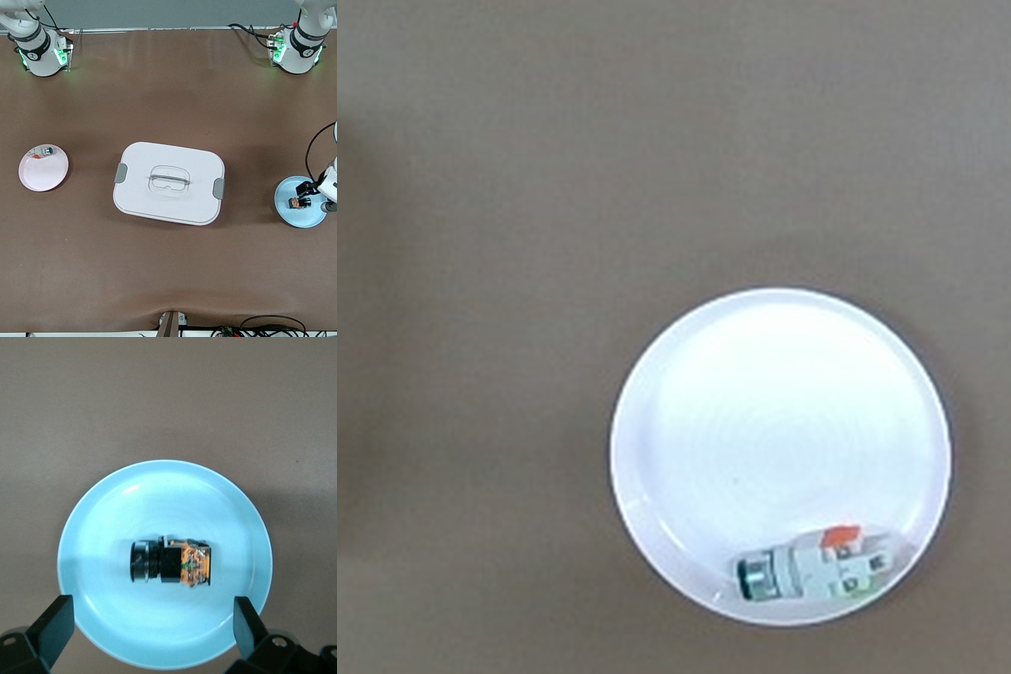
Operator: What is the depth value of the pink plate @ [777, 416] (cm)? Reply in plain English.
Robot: About 63.8 cm.
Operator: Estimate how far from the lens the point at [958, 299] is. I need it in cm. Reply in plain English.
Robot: It's roughly 61.7 cm from the lens.
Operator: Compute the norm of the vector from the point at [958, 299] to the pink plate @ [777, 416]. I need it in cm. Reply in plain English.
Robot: Around 11.7 cm, point to point.
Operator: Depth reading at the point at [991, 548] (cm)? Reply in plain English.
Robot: That's 62.3 cm.
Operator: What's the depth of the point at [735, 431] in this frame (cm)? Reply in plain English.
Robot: The camera is 64.5 cm from the point at [735, 431].
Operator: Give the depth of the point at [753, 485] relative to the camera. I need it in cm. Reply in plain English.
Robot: It's 64.4 cm away.
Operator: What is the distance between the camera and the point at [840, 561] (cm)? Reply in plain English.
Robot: It's about 61.8 cm away.
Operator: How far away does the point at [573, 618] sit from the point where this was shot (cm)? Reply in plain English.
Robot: Close to 68.2 cm.
